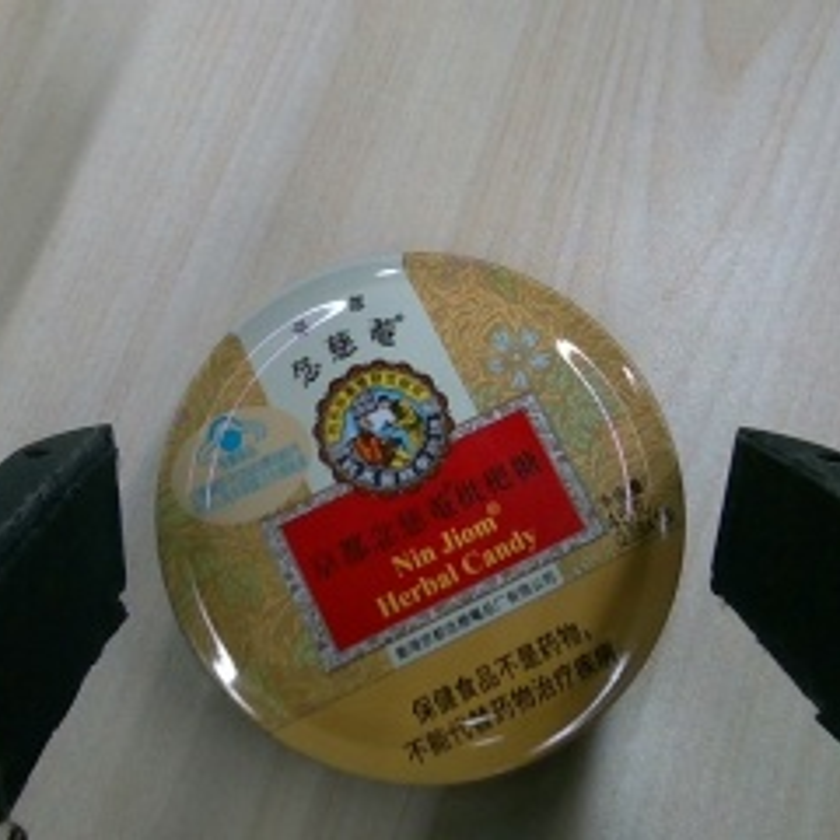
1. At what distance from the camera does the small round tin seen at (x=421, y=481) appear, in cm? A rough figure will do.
10
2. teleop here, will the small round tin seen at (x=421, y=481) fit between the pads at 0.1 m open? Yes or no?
yes
